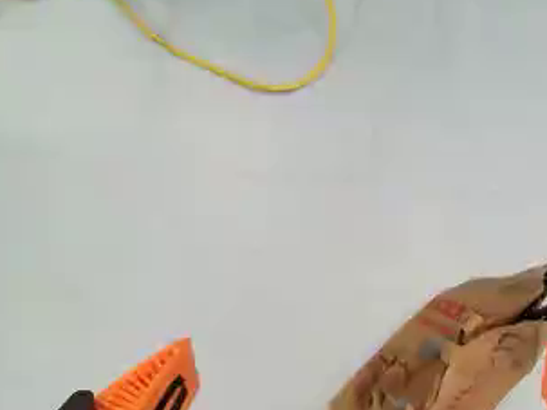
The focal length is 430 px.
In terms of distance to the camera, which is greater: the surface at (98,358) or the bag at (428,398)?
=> the surface at (98,358)
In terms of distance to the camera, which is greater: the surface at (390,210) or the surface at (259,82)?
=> the surface at (259,82)
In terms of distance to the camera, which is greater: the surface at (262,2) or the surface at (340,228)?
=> the surface at (262,2)
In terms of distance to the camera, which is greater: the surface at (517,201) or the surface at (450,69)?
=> the surface at (450,69)
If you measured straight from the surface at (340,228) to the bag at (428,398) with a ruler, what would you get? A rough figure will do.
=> 419 millimetres
